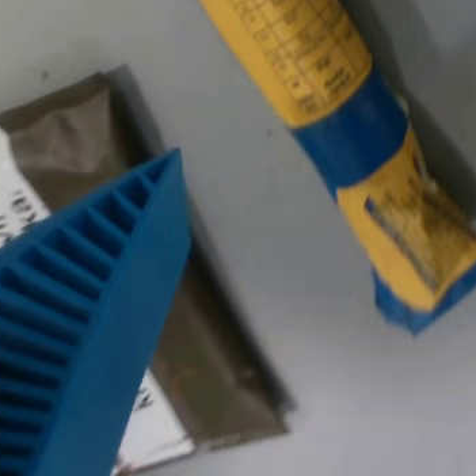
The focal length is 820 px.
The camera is 24 cm above the tabletop.
